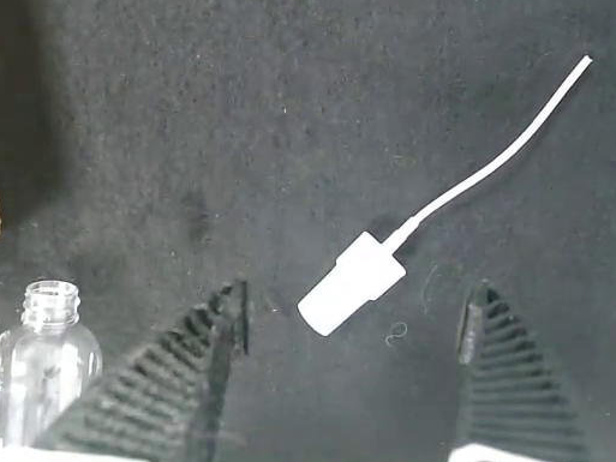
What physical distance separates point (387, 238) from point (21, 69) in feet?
0.514

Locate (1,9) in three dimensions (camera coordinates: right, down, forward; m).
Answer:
(-0.114, -0.083, 0.199)

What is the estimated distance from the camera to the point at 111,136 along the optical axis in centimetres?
21.1

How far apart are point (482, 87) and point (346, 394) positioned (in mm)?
138

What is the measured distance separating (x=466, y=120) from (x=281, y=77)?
7.5 centimetres

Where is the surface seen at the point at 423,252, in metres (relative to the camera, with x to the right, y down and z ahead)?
(0.048, 0.009, 0.226)

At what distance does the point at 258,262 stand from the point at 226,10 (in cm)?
9.9

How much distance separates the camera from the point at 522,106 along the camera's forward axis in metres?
0.215

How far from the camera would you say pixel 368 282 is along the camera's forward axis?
22.7 centimetres

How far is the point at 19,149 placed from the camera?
0.688 ft

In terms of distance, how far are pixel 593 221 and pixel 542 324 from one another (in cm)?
4.8

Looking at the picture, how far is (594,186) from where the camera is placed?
0.223 meters

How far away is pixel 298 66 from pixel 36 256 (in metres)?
0.129

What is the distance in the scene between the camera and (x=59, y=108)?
0.681 ft

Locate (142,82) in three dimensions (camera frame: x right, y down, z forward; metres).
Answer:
(-0.064, -0.057, 0.207)

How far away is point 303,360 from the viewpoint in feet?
0.763

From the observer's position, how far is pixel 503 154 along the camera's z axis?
0.219 m

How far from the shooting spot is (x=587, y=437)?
0.083 m
